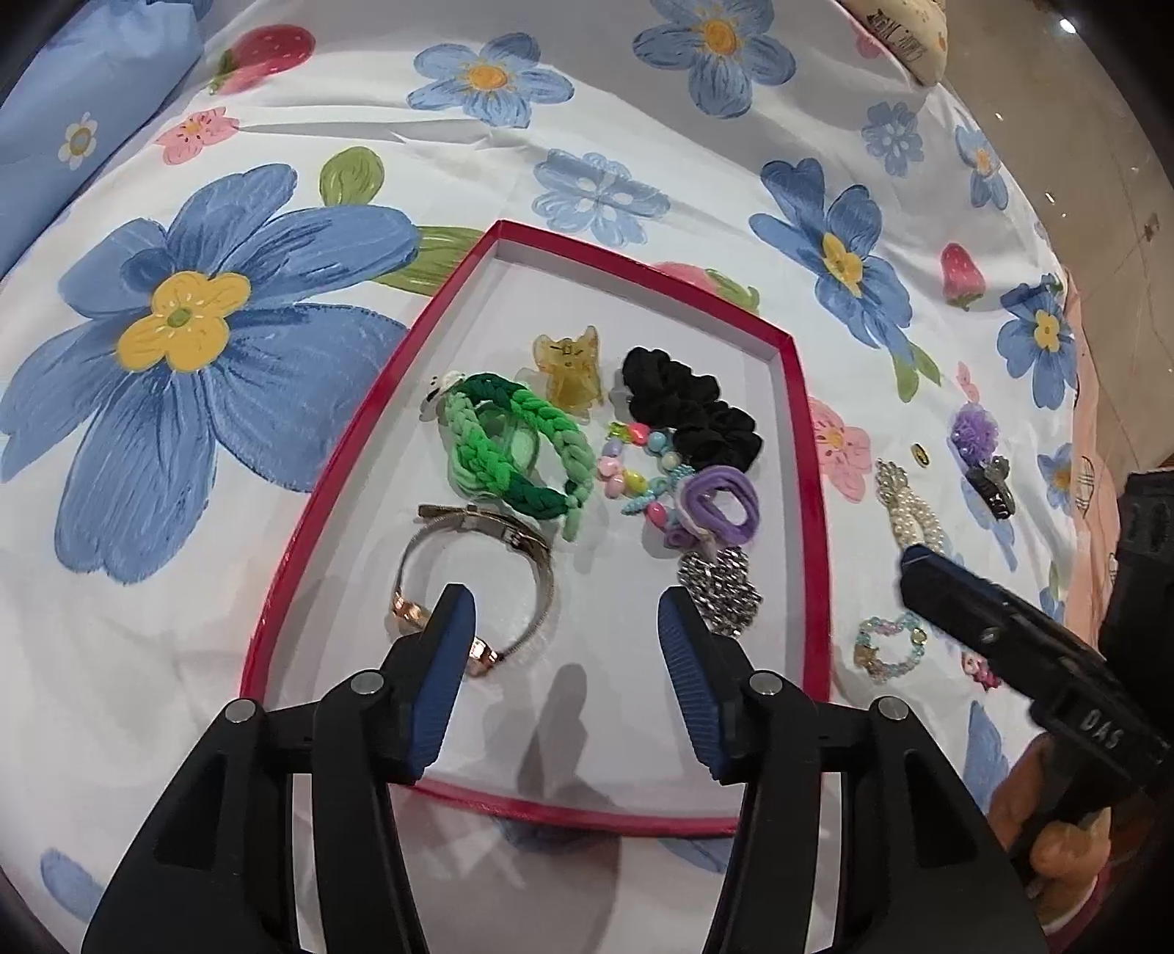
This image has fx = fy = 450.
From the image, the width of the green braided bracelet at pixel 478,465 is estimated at 4 cm.
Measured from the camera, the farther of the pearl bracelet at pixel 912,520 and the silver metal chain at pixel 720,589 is the pearl bracelet.
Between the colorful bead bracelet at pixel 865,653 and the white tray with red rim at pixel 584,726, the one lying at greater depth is the colorful bead bracelet.
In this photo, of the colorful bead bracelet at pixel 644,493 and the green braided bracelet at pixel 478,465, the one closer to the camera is the green braided bracelet.
